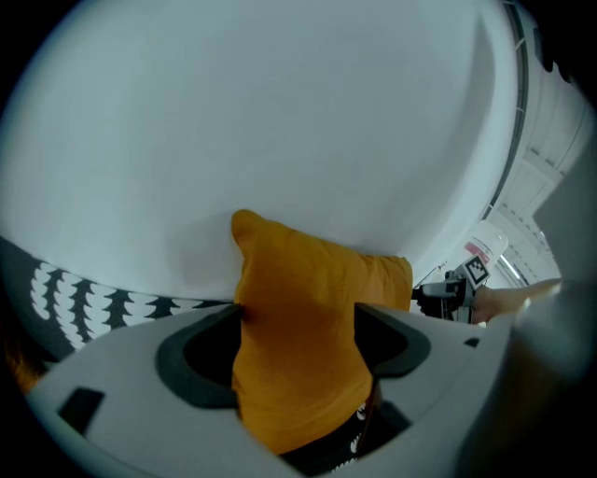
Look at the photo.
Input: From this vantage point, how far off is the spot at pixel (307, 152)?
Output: 99 mm.
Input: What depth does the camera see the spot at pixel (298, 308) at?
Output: 107 mm.
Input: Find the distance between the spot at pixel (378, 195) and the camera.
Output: 155 mm.
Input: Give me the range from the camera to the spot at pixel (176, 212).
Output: 90 mm.
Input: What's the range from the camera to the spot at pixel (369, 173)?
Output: 130 mm.
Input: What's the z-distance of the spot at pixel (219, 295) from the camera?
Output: 169 mm.
